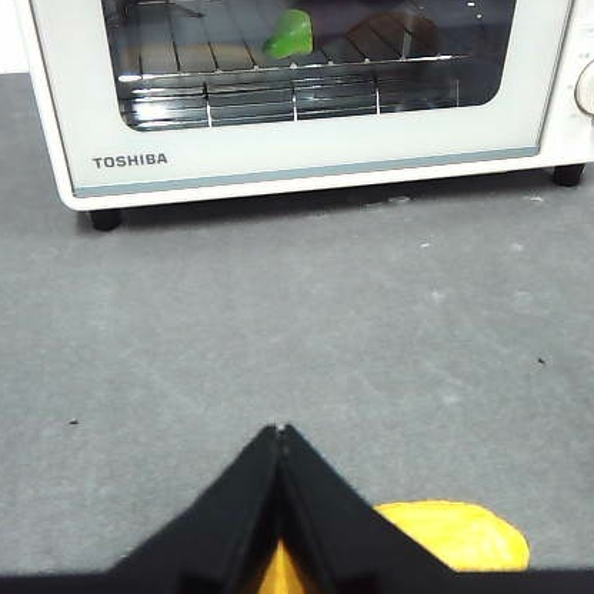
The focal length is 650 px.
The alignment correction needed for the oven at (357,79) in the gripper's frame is 0.045 meters right and 0.068 meters up.
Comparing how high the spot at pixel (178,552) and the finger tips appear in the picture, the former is lower.
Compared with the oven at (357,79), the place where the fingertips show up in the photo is lower.
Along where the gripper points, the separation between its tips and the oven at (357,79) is 0.292 meters.
